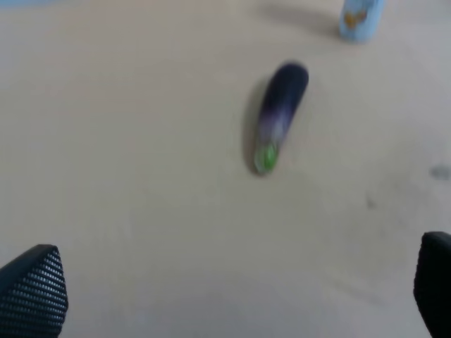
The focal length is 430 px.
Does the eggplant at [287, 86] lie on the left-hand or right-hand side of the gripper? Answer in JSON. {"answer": "right"}
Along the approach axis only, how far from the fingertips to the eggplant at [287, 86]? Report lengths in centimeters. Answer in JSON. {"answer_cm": 35.1}
